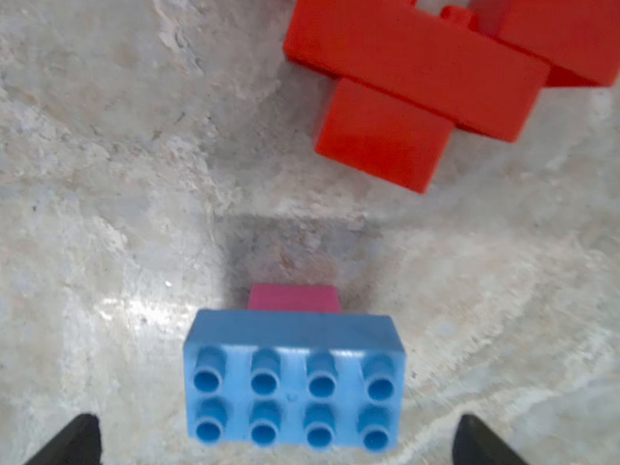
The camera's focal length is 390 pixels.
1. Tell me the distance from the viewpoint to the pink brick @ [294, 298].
14.0 cm
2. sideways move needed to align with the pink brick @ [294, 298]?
right 0.2 cm
